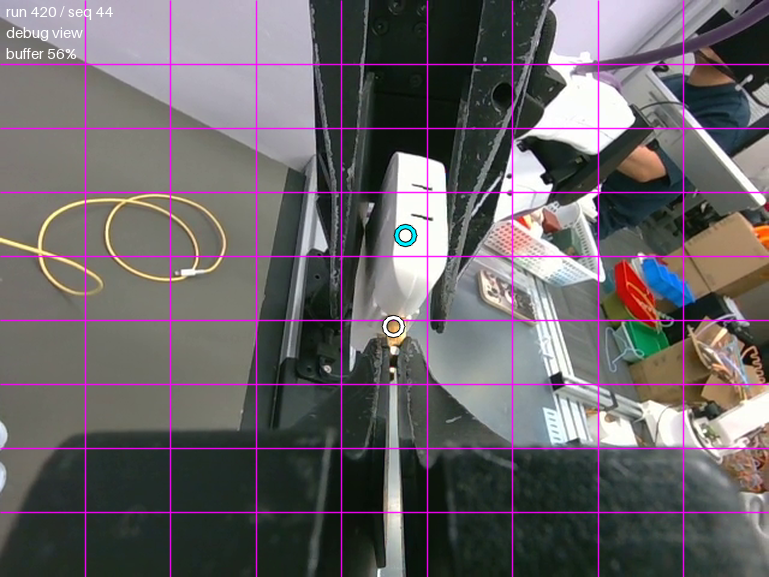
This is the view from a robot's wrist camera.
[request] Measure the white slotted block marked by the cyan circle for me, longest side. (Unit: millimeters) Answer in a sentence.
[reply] In the real world, the longest dimension of the white slotted block marked by the cyan circle is about 53 mm.
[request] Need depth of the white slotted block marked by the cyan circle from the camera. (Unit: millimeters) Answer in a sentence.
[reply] The z-distance from the camera to the white slotted block marked by the cyan circle is 138 mm.
